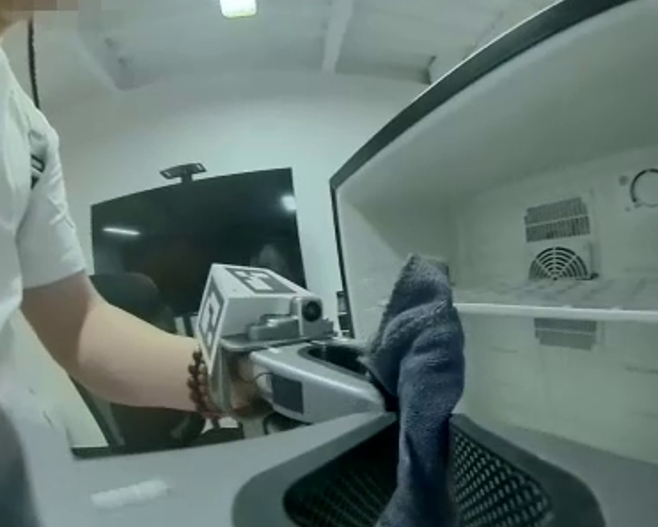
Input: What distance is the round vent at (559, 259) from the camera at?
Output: about 24.4cm
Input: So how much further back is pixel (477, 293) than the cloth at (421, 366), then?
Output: about 17.4cm
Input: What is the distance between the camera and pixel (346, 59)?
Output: about 207.9cm
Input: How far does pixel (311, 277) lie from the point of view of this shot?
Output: about 189.3cm
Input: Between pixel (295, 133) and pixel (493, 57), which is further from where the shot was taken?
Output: pixel (295, 133)
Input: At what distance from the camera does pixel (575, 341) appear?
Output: about 23.4cm
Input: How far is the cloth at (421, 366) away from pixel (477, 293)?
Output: about 21.9cm
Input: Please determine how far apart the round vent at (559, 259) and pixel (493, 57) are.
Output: about 25.4cm
